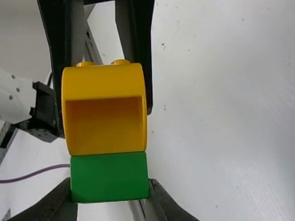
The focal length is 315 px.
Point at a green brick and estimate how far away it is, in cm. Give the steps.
Pixel: (109, 176)
Edge pixels: (71, 180), (147, 175)
Size in pixels = √((147 − 71)² + (180 − 175)²) = 76 px
True size ≈ 3.1 cm
Depth = focal length × true size ÷ size in pixels = 315 × 3.1 ÷ 76 = 12.8 cm
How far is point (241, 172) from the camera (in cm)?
33.7
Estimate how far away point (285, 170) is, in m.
0.30
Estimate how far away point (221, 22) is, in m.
0.40
